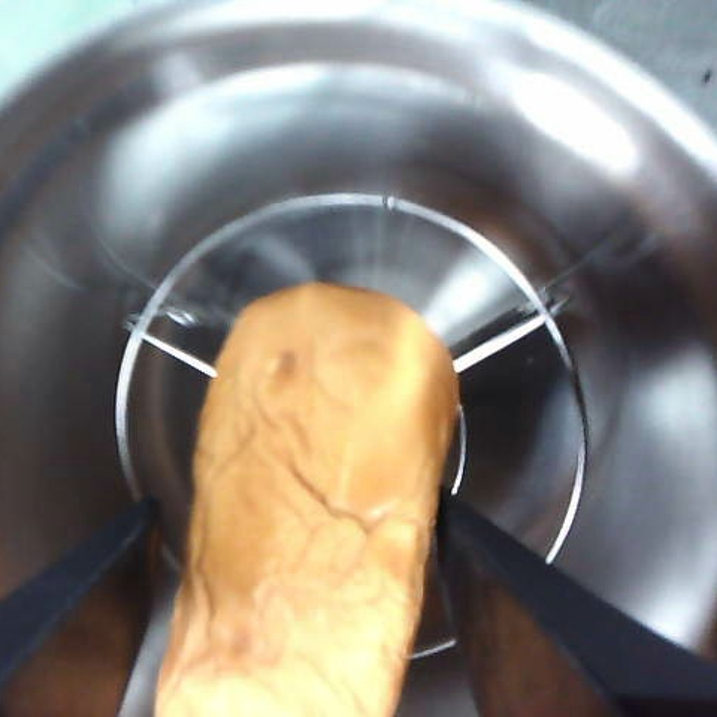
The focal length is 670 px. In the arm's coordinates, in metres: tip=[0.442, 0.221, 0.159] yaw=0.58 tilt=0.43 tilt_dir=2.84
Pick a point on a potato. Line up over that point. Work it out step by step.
Potato: pixel (312, 495)
Going straight down, the gripper lands at: (299, 517)
Error right in the picture ≈ 0.006 m
Error up in the picture ≈ 0.008 m
Picture right, in the arm's axes = (cos(yaw), sin(yaw)) = (cos(0.58), sin(0.58)) = (0.836, 0.548)
Picture up, in the arm's axes = (-sin(yaw), cos(yaw)) = (-0.548, 0.836)
Move = error right * picture right + error up * picture up = 0.006 * (0.836, 0.548) + 0.008 * (-0.548, 0.836) = (0.001, 0.010) m
Goal = tip + move = (0.442, 0.221) + (0.001, 0.010) = (0.443, 0.231) m
Length of the move = sqrt(0.001^2 + 0.010^2) = 0.010 m
Lined up before moving (within 0.02 m)? 0.010 < 0.02, so yes
